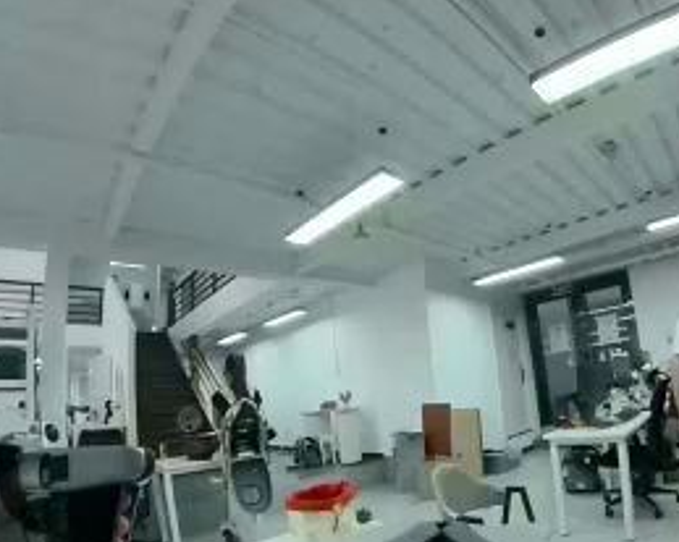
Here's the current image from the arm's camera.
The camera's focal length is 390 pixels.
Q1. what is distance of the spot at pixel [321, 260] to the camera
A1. 4.42 m

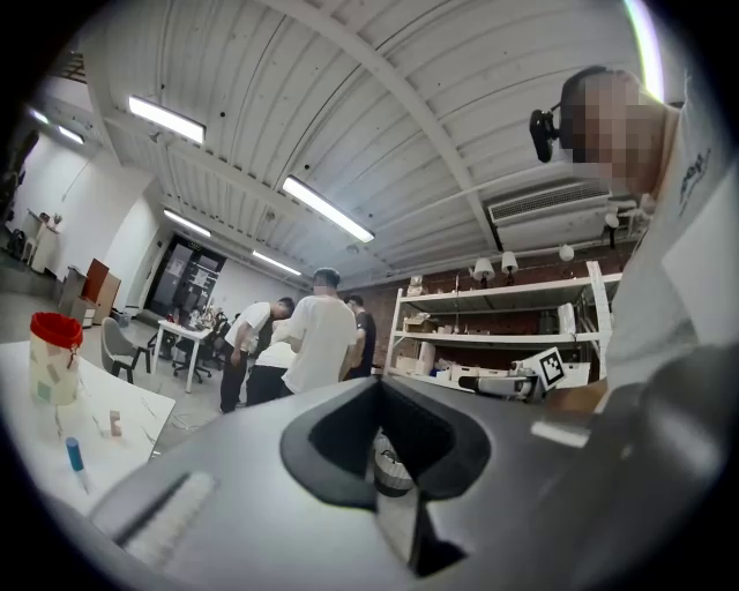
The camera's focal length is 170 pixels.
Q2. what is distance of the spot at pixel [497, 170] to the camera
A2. 1.26 m

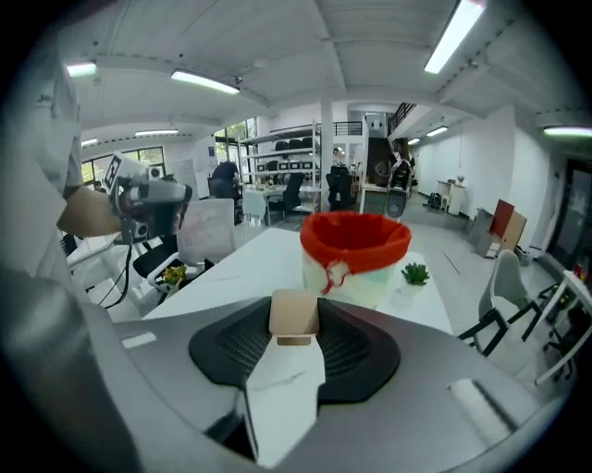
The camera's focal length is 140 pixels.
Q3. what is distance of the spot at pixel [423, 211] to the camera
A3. 3.07 m

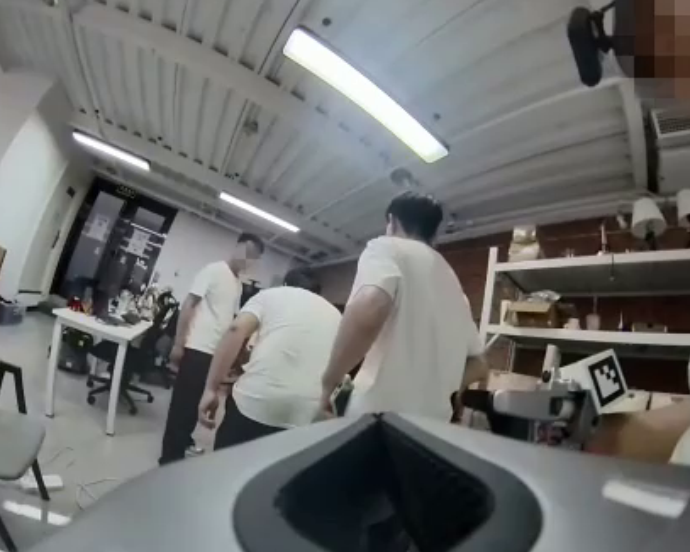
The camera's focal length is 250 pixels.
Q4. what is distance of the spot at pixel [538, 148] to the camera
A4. 1.61 m

